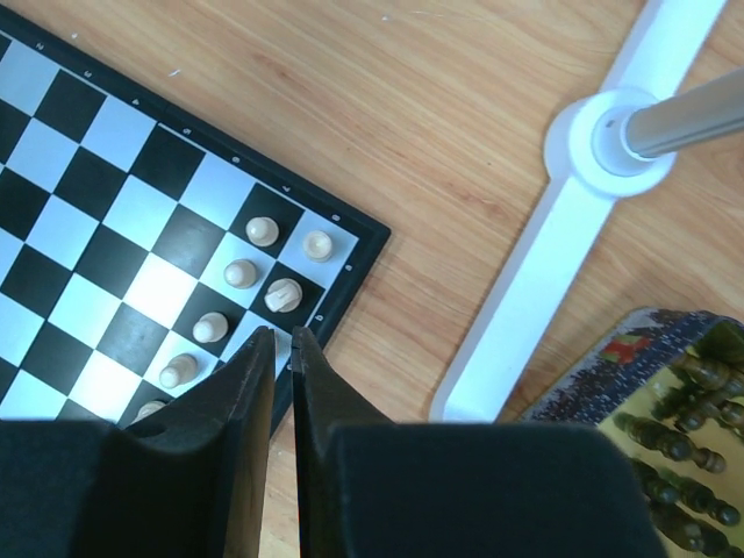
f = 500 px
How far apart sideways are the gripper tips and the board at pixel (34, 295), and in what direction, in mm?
145 mm left
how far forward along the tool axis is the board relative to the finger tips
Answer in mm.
90 mm
